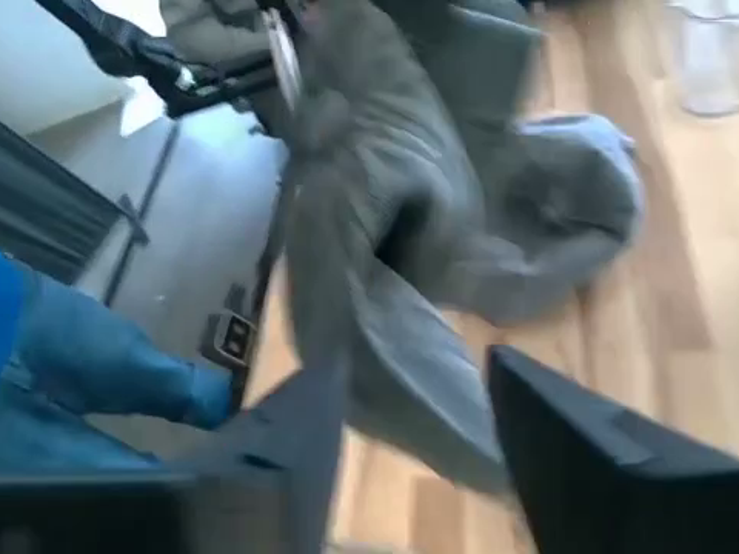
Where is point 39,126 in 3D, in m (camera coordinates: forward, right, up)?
(3.210, -2.132, 0.969)

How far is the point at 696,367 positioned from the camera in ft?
1.139

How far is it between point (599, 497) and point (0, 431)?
3.002ft

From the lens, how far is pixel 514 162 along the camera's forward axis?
0.417 meters

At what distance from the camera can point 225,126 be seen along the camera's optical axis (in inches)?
97.41

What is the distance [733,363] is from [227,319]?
0.425 meters

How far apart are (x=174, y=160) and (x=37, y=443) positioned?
1993 millimetres

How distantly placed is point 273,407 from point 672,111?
513 millimetres

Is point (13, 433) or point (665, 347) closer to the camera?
point (665, 347)

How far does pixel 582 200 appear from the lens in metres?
0.401

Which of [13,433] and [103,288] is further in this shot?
[103,288]

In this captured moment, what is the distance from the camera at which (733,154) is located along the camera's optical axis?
0.410 meters

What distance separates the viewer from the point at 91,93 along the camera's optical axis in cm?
309.5

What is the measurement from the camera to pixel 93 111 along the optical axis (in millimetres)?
3280

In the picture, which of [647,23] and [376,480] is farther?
[647,23]

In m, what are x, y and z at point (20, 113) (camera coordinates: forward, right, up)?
(3.106, -2.178, 1.024)

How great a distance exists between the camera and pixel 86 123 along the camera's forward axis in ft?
10.634

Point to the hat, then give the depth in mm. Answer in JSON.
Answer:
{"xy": [571, 188], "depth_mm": 402}
